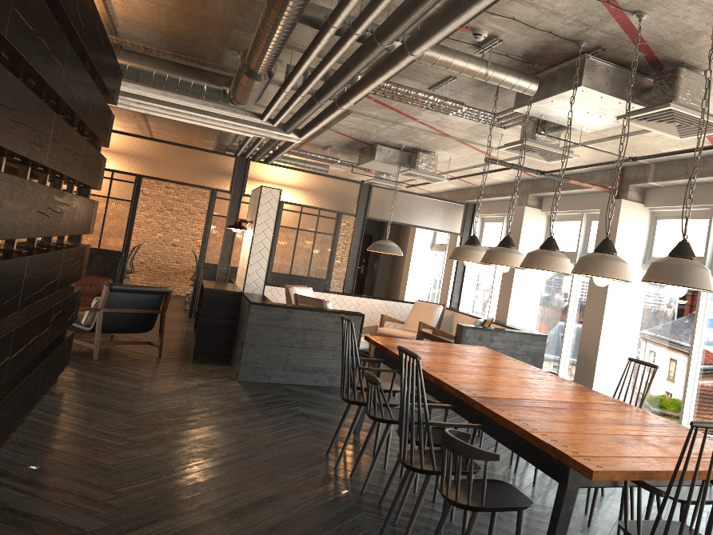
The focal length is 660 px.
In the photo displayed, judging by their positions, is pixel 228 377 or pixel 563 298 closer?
pixel 228 377

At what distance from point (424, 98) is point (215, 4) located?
1669 mm

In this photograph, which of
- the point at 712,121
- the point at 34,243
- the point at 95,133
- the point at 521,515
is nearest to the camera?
the point at 521,515

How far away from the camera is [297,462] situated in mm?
4893

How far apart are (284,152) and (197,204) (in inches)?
267

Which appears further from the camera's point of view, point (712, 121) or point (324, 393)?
point (324, 393)

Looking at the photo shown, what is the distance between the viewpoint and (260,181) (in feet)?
38.0

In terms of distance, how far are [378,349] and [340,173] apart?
9.22m

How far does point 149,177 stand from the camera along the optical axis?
1123cm

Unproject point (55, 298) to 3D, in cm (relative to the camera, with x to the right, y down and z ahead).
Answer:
(-210, 23, 573)

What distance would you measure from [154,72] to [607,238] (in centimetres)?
496

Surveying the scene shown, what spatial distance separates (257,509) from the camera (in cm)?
399

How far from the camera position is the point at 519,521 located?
2972 mm

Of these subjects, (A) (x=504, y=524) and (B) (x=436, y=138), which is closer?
(A) (x=504, y=524)

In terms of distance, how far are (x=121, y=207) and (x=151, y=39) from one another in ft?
19.3

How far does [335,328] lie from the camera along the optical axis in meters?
7.66

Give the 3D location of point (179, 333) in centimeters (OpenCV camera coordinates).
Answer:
(-235, 92, 1047)

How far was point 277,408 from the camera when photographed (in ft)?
21.2

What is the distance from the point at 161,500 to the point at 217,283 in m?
5.59

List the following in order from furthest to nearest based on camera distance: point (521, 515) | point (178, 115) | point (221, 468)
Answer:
point (178, 115), point (221, 468), point (521, 515)

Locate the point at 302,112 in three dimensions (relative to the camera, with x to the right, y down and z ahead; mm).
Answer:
(-475, -1464, 6665)

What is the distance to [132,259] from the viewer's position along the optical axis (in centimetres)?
1487

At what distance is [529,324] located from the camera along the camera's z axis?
1062cm
